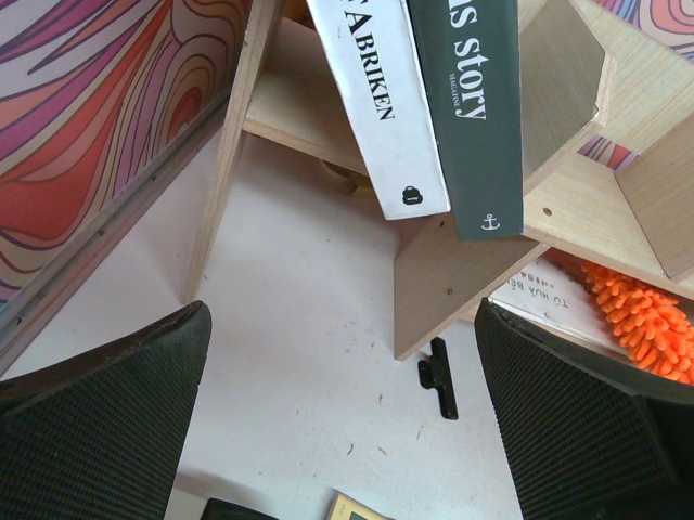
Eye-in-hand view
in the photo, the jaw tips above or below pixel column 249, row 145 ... below
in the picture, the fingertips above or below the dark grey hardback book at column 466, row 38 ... below
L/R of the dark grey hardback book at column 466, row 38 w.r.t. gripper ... right
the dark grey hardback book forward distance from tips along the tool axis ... 93 millimetres
